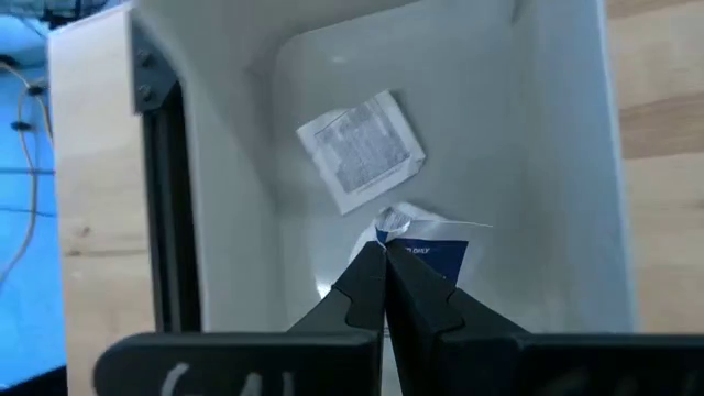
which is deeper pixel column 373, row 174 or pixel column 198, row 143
pixel column 373, row 174
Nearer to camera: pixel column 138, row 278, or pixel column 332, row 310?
pixel column 332, row 310
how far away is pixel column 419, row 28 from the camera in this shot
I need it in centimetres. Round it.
17
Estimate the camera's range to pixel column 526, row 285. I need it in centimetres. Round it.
15
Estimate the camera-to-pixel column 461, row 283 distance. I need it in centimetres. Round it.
16
